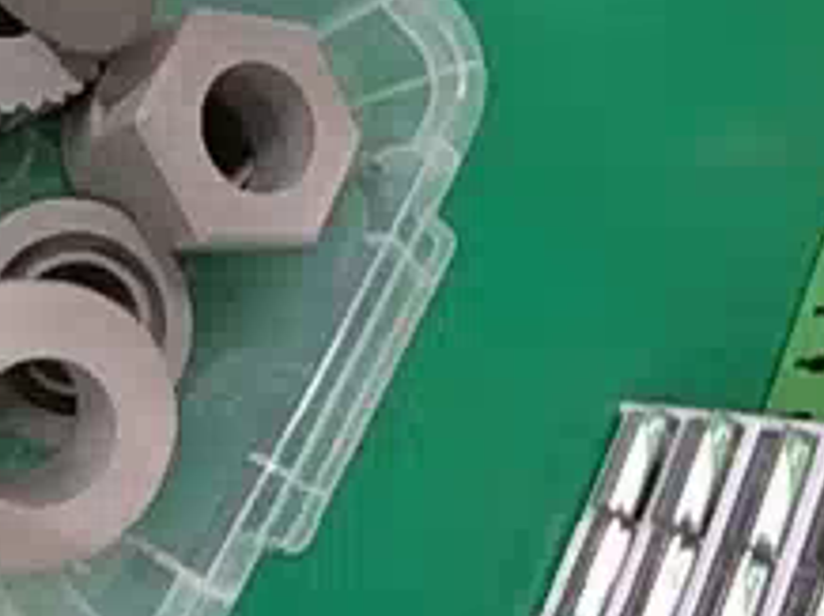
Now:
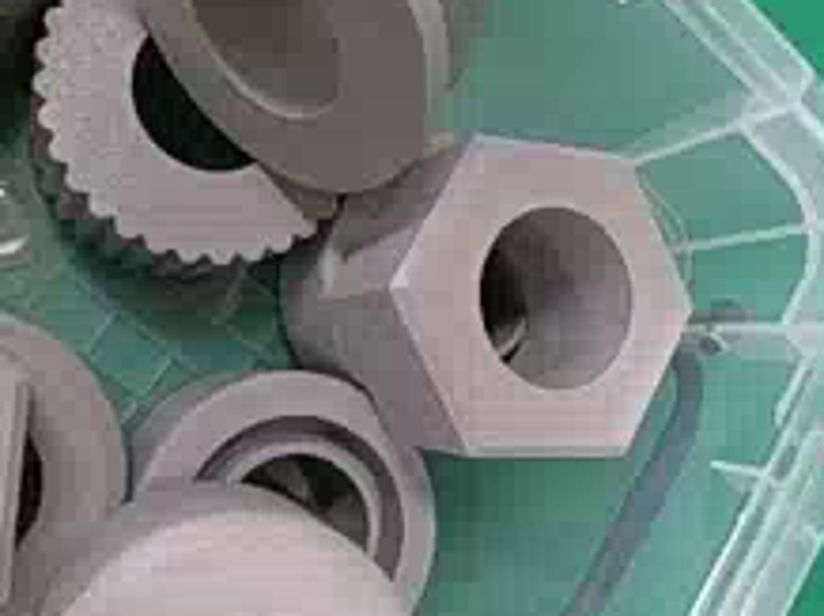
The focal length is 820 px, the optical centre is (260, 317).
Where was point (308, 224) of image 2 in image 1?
[76, 84]
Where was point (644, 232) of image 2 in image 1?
[322, 80]
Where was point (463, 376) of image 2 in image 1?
[192, 184]
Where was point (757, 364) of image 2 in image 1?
[396, 171]
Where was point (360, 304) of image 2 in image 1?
[116, 139]
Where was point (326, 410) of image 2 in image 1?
[101, 227]
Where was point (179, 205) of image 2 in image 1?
out of view
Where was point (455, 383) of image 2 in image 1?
[186, 188]
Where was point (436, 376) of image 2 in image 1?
[172, 183]
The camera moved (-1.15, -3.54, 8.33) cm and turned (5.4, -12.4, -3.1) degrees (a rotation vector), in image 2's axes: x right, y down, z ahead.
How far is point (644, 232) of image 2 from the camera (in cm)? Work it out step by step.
Same point in image 1: (322, 80)
Lens distortion: small
With the camera's turn undone = (322, 80) rotated by (-5.4, 12.4, 3.1) degrees = (514, 162)
Parallax in x = 514 - 644 = -130 px
Pixels from centre = 514 - 260 = 254 px
Depth = (focal length * move right - pixels from centre * move ahead) / parallax = (820 * (-1.15) - 254 * 8.33) / (-130) = (-943 - 2115.82) / (-130) = -3058.82 / (-130) = 23.5 cm
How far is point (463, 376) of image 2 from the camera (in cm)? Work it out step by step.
Same point in image 1: (192, 184)
Lens distortion: small
With the camera's turn undone = (192, 184) rotated by (-5.4, 12.4, 3.1) degrees = (375, 263)
Parallax in y = 263 - 376 = -113 px
Pixels from centre = 263 - 317 = -54 px
Depth = (focal length * move down - pixels from centre * move ahead) / parallax = (820 * (-3.54) - (-54) * 8.33) / (-113) = (-2902.8 - (-449.82)) / (-113) = -2452.98 / (-113) = 21.7 cm
